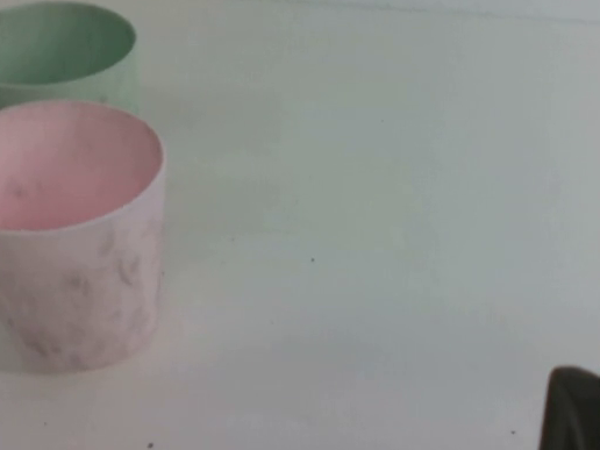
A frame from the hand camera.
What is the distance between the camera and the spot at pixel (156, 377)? approx. 28.7 cm
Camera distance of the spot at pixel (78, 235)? approx. 22.6 cm
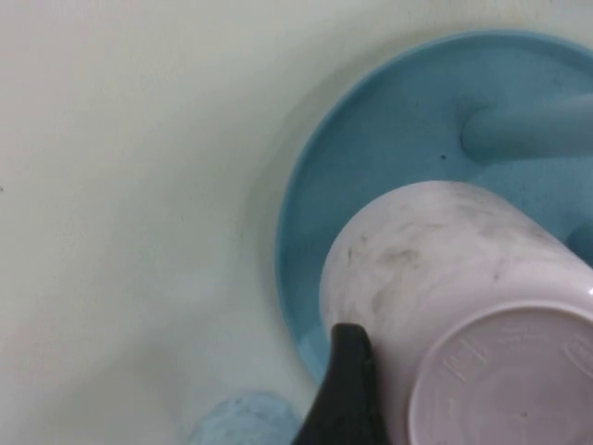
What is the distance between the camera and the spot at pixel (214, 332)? approx. 26.9 cm
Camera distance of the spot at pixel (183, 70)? approx. 26.1 cm
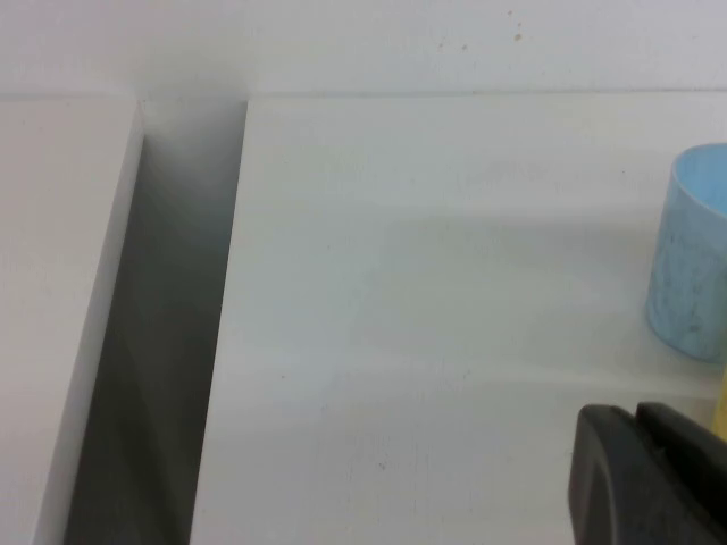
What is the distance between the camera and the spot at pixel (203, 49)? approx. 56.4 cm
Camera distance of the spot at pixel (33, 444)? approx. 31.6 cm
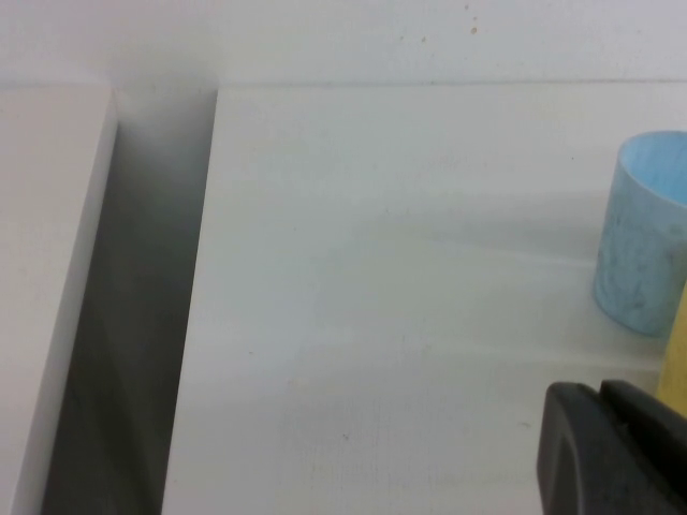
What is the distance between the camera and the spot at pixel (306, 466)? approx. 28.6 cm
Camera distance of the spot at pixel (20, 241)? approx. 41.7 cm
